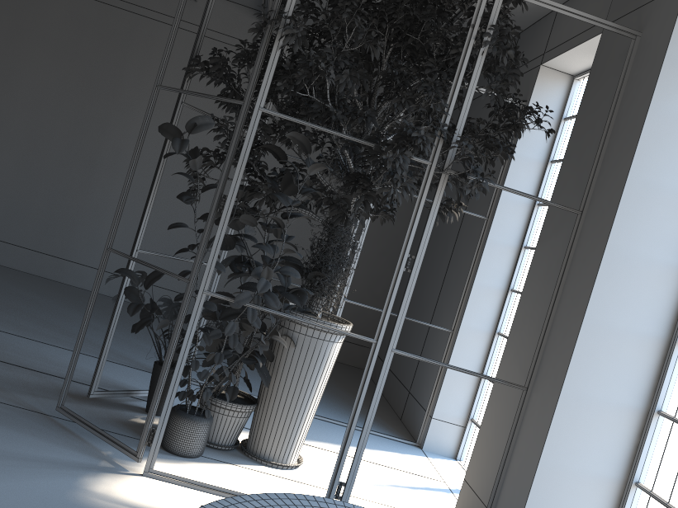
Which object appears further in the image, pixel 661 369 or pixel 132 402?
pixel 132 402

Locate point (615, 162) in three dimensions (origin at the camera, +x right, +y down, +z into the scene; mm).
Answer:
(1624, -541, 4318)

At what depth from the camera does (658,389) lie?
13.7ft

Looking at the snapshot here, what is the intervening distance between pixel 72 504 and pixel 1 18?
314 inches

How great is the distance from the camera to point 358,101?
188 inches

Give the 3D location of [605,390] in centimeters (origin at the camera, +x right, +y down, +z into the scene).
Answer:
(151, 77, 418)

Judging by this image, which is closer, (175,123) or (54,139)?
(175,123)

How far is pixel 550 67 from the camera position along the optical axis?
6.81m

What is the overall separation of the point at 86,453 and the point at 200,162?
6.09 ft

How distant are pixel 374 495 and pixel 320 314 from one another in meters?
1.33

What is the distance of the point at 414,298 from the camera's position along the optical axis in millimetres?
8876

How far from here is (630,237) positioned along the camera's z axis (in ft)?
13.6

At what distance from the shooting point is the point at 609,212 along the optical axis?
4215mm

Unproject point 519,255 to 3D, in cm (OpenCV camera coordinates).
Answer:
(168, 1, 688)

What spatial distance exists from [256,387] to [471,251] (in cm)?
253

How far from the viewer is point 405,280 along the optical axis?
31.4ft

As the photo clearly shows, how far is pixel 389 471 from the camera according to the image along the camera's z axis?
19.3 ft

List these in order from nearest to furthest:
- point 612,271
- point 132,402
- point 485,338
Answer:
point 612,271
point 132,402
point 485,338

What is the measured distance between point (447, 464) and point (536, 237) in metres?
2.21

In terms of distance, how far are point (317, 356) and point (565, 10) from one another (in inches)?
108

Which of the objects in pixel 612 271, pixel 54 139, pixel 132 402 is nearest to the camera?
pixel 612 271

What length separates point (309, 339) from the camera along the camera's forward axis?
5075 mm

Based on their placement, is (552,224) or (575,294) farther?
(552,224)
